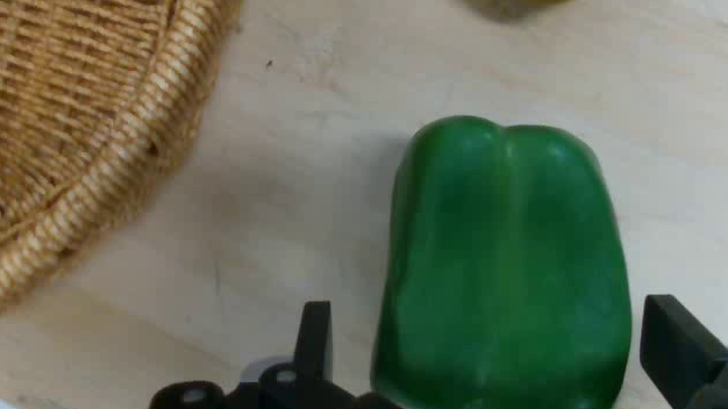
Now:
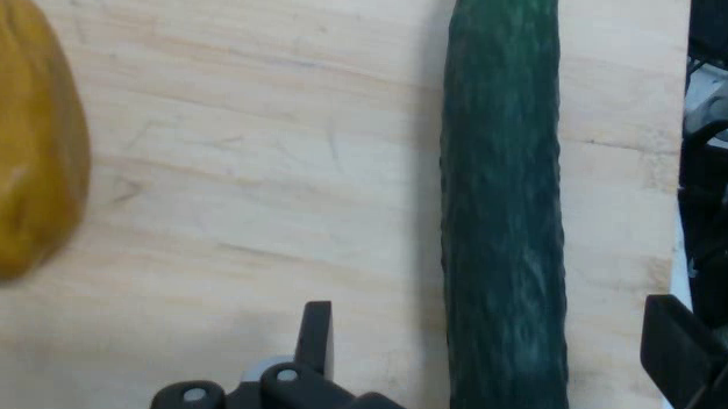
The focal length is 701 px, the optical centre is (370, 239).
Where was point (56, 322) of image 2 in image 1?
[558, 71]
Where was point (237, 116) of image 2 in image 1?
out of view
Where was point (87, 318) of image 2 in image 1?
[588, 74]
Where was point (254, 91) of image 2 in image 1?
out of view
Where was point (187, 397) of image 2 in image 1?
on the gripper
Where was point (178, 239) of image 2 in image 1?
[689, 12]
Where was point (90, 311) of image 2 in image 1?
[591, 67]
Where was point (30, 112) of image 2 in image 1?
out of view
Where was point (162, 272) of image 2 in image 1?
[668, 42]
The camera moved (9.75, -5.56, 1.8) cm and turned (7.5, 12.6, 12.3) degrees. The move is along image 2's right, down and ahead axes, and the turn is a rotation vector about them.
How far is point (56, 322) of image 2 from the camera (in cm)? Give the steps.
In image 1: (558, 71)
Lens distortion: small
Without the rotation = (558, 71) rotated by (-7.5, -12.6, -12.3) degrees = (370, 151)
Shift in x = 370 - 56 = 314 px
Pixels from centre = 370 - 370 = 0 px
Depth = (focal length * move right - pixels from centre * move ahead) / shift = (701 * 9.75 - 0 * 1.8) / 314 = (6834.75 - 0) / 314 = 6834.75 / 314 = 21.8 cm
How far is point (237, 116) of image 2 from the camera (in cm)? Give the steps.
In image 1: out of view, so can't triangulate
Estimated depth ~ 24.4 cm
